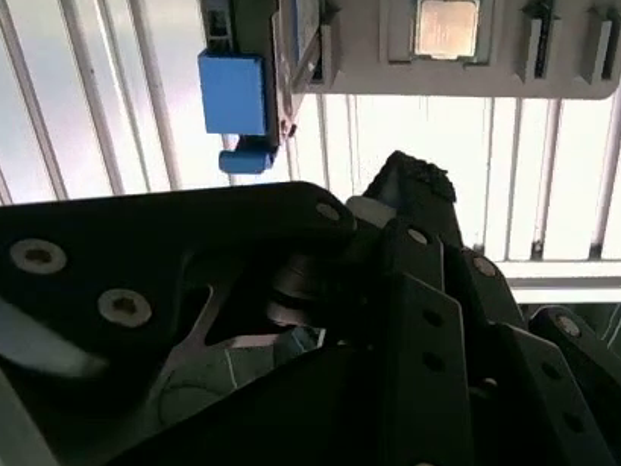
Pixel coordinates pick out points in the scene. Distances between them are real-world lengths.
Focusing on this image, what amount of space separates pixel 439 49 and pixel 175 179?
0.19m

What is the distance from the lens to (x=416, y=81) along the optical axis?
13.42 inches

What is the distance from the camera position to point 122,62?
0.37 m

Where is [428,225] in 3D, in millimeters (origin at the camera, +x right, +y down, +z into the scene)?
(27, -2, 137)

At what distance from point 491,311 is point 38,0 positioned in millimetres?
342

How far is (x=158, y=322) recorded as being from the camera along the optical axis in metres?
0.07

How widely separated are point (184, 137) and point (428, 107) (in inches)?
6.06

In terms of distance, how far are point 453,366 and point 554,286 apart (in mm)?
361

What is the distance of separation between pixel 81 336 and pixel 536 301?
396 millimetres

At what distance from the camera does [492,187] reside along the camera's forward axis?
14.94 inches

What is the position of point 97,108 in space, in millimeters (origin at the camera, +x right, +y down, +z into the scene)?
(-131, -78, 389)

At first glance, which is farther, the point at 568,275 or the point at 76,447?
the point at 568,275

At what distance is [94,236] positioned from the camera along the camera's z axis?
83 mm

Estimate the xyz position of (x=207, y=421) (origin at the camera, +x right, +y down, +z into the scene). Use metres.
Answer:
(-0.012, 0.022, 0.071)

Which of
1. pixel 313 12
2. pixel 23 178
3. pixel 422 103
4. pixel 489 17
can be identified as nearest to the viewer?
pixel 313 12

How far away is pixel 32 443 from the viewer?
7.1 cm

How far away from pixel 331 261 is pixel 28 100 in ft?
1.13

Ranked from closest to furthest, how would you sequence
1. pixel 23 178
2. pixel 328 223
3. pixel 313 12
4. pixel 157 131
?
pixel 328 223
pixel 313 12
pixel 157 131
pixel 23 178

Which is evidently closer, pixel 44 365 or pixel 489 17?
pixel 44 365

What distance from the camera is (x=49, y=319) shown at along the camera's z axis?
0.228 ft

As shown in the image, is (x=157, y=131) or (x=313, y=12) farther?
(x=157, y=131)

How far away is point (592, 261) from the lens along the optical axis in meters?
0.40

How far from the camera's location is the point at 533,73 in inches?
12.18
